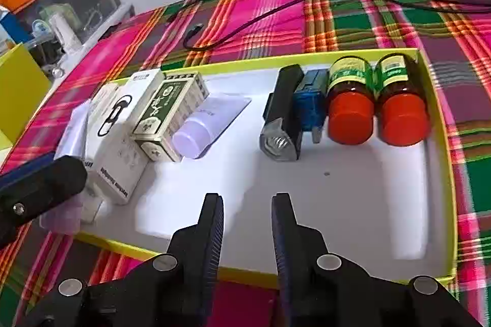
<question>How far away from the viewer does the black flashlight sit?</question>
<answer>Estimated at 18.1 cm.</answer>
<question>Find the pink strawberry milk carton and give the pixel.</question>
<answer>I can't tell, because I don't see any pink strawberry milk carton.</answer>
<question>At which pixel can you see a lilac Laneige tube, and how far away, in centimetres?</question>
<answer><209, 122>, 21.4 cm</answer>
